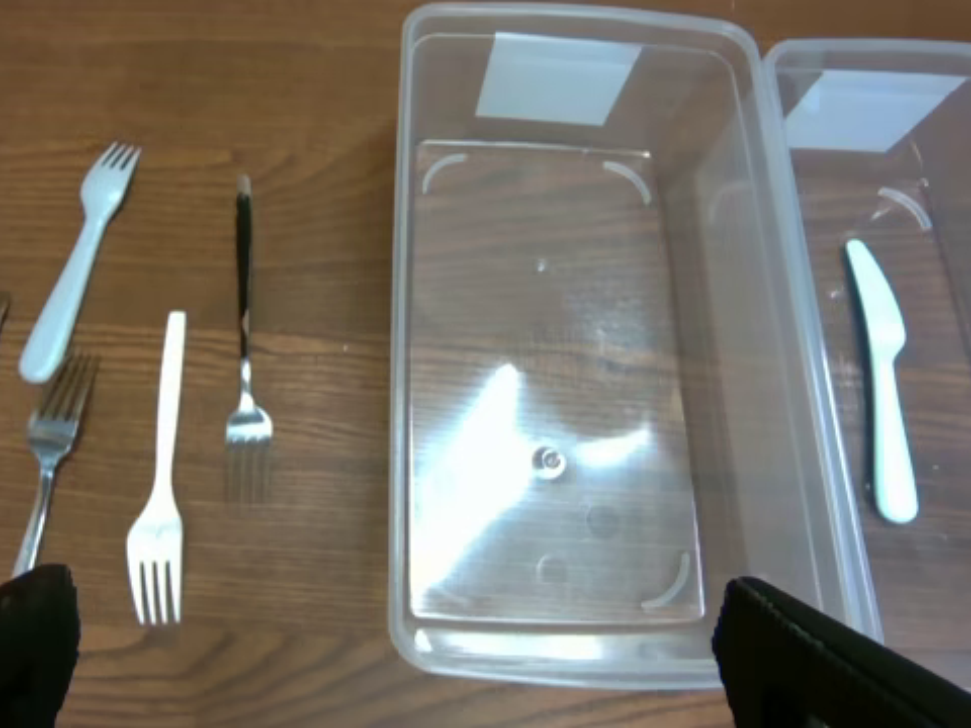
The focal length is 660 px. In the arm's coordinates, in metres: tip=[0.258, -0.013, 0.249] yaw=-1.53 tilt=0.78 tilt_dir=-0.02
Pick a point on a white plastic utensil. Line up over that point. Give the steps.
White plastic utensil: pixel (887, 332)
Spot straight below the gripper: (365, 589)
Offset right in the image ≈ 0.306 m
Offset up in the image ≈ 0.149 m
Image right, in the arm's axes = (cos(yaw), sin(yaw)) = (cos(-1.53), sin(-1.53)) = (0.041, -0.999)
Image up, in the arm's axes = (-sin(yaw), cos(yaw)) = (0.999, 0.041)
Move = offset right · image right + offset up · image up = 0.306 · (0.041, -0.999) + 0.149 · (0.999, 0.041) = (0.161, -0.300) m
New position = tip + move = (0.258, -0.013) + (0.161, -0.300) = (0.419, -0.313) m
Distance to move = √(0.161² + (-0.300)²) = 0.340 m
Already lined up (within 0.02 m)? 0.340 ≥ 0.02, so no
